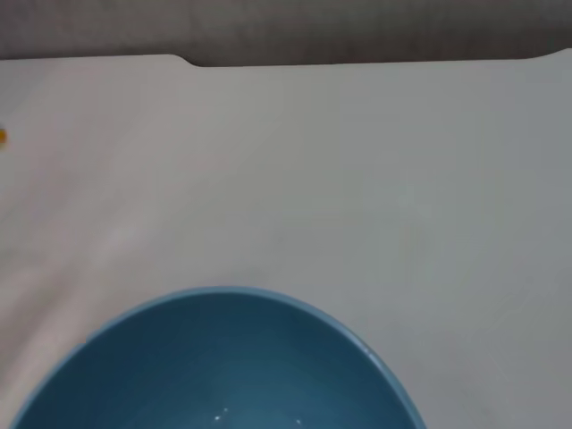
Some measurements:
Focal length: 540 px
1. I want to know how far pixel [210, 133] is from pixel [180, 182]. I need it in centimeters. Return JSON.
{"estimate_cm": 5.8}
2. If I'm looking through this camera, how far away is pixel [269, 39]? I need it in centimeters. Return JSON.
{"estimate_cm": 54.0}
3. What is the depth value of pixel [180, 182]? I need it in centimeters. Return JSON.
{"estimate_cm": 43.5}
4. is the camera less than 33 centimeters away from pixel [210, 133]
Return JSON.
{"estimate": false}
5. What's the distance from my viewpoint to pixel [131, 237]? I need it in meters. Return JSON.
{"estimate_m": 0.407}
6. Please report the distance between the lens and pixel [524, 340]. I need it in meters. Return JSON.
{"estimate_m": 0.295}
